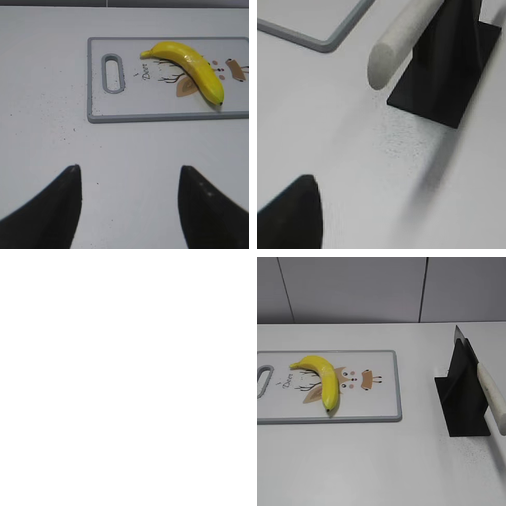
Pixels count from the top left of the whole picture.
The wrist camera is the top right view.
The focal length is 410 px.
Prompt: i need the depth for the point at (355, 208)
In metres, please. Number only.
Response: 0.370

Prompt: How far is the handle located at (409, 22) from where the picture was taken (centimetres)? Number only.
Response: 28.5

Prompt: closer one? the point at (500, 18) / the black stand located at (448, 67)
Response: black stand located at (448, 67)

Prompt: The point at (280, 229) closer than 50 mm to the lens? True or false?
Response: False

